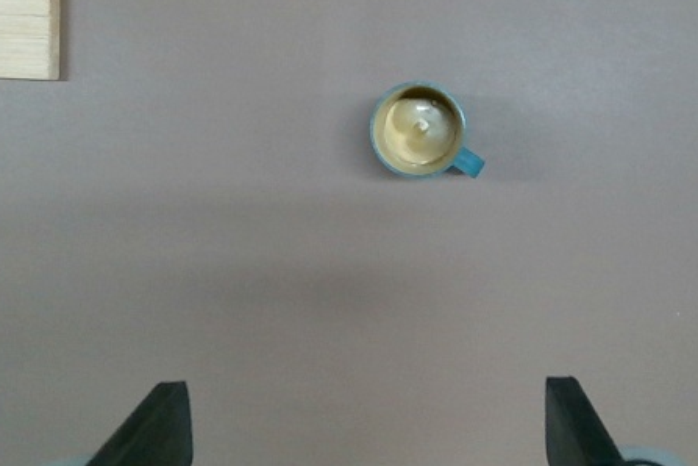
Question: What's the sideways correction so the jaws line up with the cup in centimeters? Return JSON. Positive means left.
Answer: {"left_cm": -2.3}

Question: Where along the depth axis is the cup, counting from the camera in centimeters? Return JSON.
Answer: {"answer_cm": 59.5}

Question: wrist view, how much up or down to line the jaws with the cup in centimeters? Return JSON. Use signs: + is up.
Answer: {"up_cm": 5.7}

